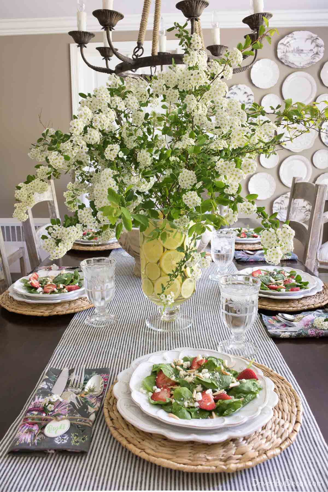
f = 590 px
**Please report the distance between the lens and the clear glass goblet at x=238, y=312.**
Around 129.5 cm

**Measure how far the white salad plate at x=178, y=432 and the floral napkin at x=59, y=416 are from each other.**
Around 21.3 cm

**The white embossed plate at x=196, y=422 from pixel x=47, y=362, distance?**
Around 43.8 cm

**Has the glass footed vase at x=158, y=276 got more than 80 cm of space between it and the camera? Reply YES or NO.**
YES

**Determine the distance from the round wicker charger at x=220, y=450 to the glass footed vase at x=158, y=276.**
Around 55.6 cm

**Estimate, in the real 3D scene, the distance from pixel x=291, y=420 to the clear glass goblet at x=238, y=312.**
Around 32.8 cm

